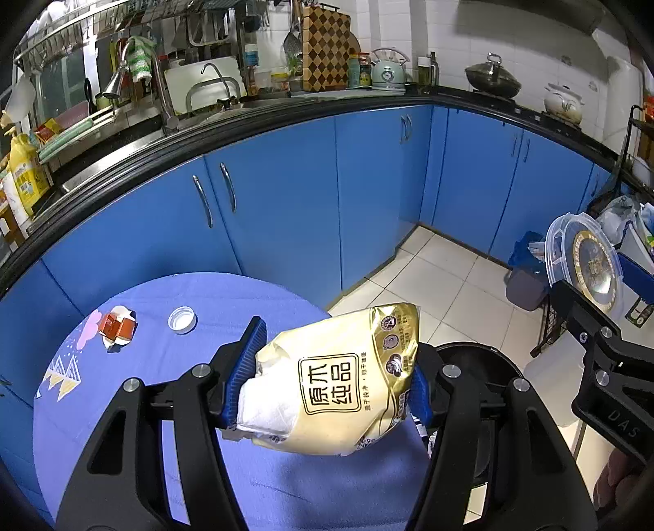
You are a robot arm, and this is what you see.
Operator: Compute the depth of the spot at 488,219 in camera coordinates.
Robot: Roughly 106.2 cm.
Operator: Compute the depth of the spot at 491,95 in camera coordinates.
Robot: Roughly 87.2 cm.
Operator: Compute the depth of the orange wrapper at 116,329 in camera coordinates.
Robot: Roughly 25.4 cm.
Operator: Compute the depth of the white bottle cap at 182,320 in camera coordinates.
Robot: Roughly 28.2 cm.
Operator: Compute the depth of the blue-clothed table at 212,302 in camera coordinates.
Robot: Roughly 31.6 cm.
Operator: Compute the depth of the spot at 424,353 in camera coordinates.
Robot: Roughly 8.4 cm.
